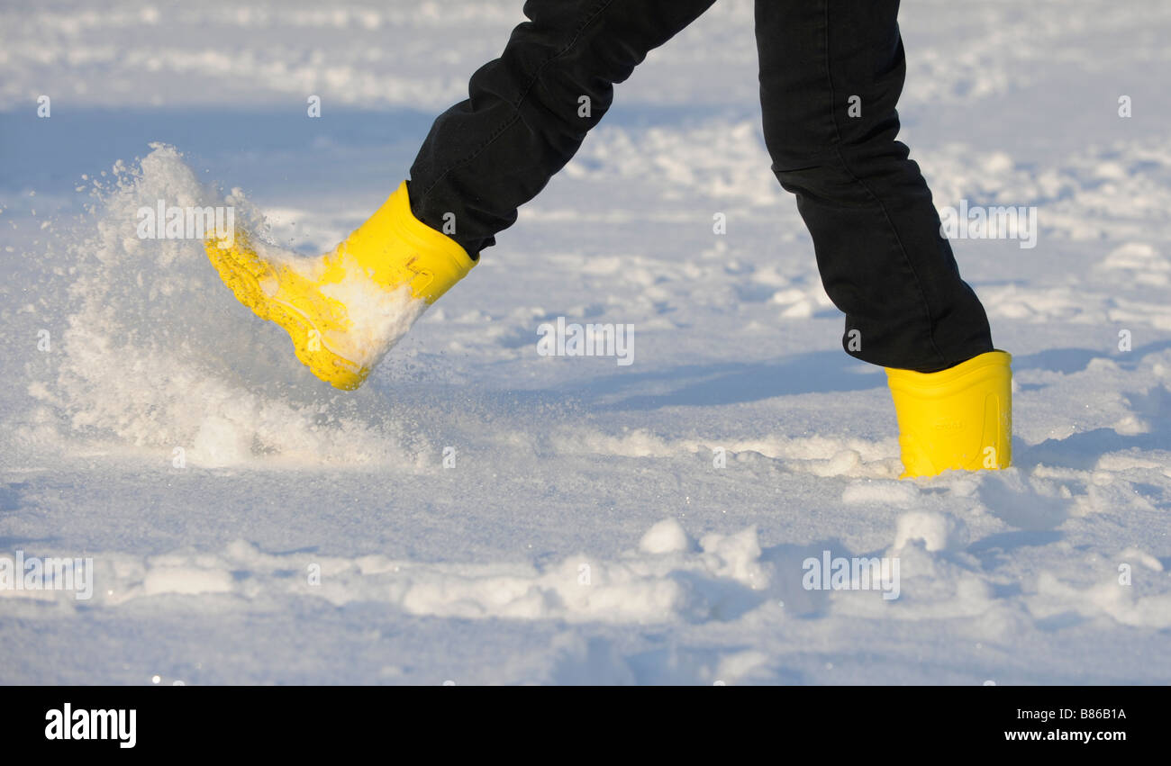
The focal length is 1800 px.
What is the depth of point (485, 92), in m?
2.391
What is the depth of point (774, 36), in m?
2.261
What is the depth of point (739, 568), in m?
2.085
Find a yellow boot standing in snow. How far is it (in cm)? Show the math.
Position in the image: (955, 415)
Endpoints: (900, 445), (1012, 387)
Size in pixels = √((1012 - 900)² + (445 - 387)²) = 126 px
Physical size ≈ 16.8 cm
Depth = focal length · physical size / size in pixels = 1800 · 16.8 / 126 = 240.0 cm
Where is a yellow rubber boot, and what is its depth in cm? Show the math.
Position in the image: (347, 289)
Endpoints: (239, 301), (473, 265)
Size in pixels = √((473 - 239)² + (301 - 265)²) = 237 px
Physical size ≈ 32.4 cm
Depth = focal length · physical size / size in pixels = 1800 · 32.4 / 237 = 246.1 cm
